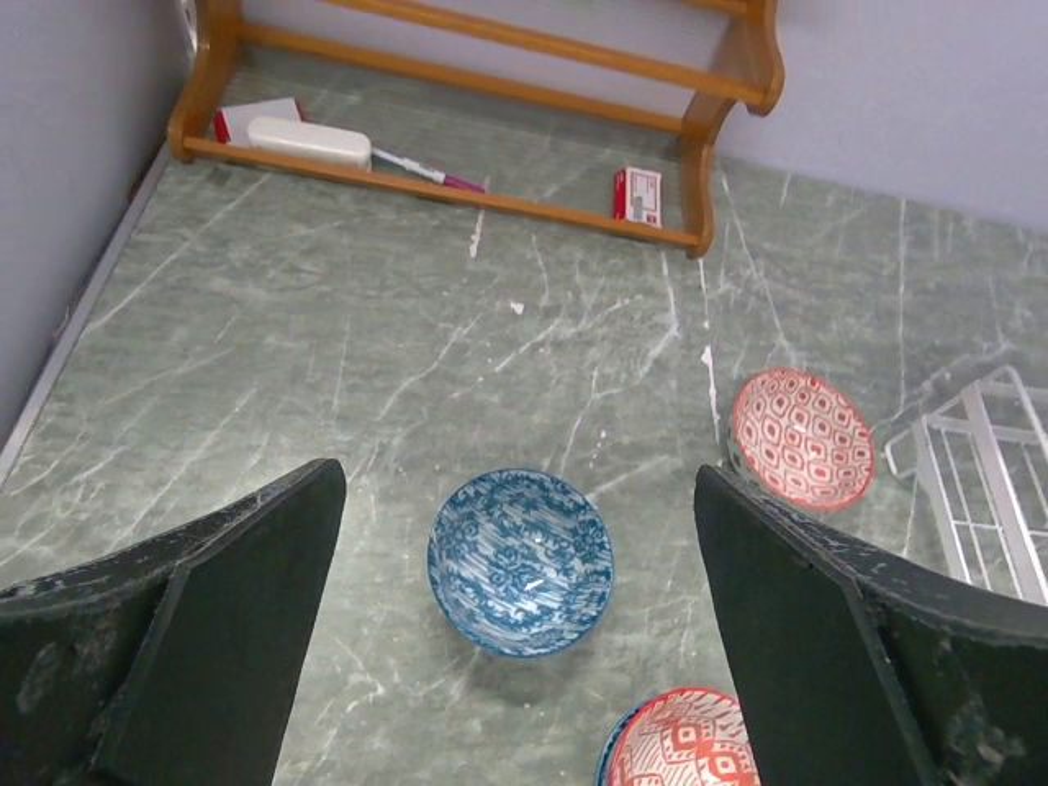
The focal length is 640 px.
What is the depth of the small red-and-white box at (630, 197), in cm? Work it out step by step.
Physical size: about 4.6 cm
Edge pixels: (614, 197), (660, 197)
Size in pixels = 660 - 614 = 46 px
Distance = focal length * physical size / size in pixels = 640 * 4.6 / 46 = 64.0 cm
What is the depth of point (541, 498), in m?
0.441
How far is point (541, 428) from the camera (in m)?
0.511
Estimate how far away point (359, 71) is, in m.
0.659
